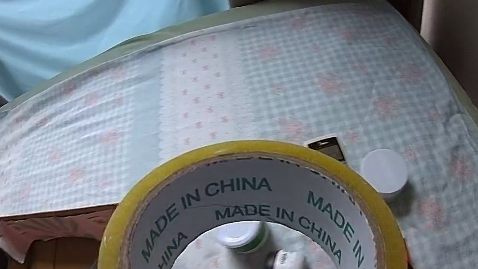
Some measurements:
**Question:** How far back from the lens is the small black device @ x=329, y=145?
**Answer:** 17.0 in

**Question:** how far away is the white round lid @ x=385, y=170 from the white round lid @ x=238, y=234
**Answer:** 8.4 in

